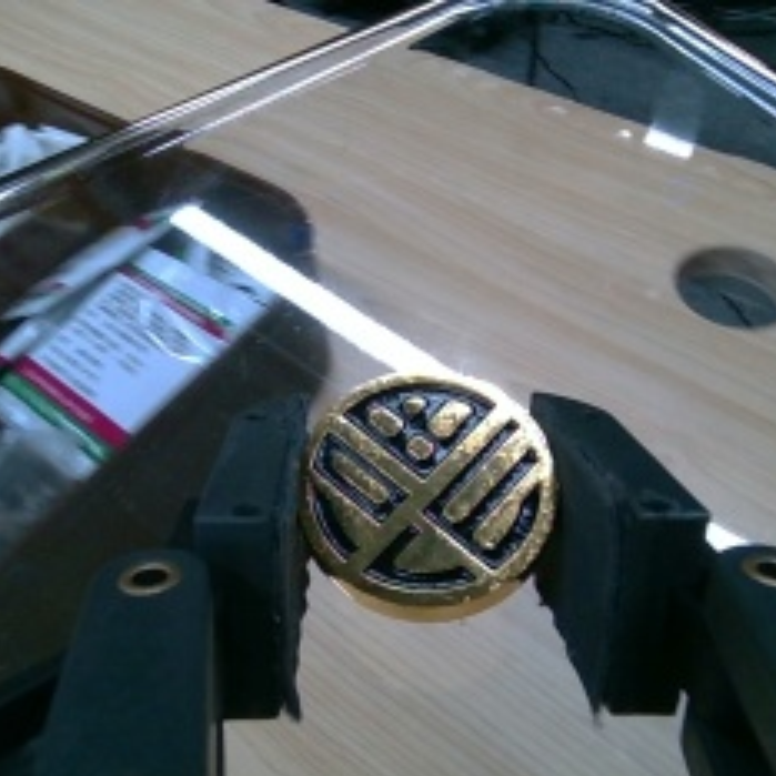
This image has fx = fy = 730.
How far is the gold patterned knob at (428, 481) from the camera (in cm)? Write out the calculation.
Physical span ≈ 3.1 cm
Edges: (421, 618), (435, 379)
Apparent span = √((435 − 421)² + (618 − 379)²) = 239 px
Depth = focal length × physical span ÷ apparent span = 730 × 3.1 ÷ 239 = 9.5 cm
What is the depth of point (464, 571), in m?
0.082
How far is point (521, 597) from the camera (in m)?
0.236
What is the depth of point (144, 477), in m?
0.214
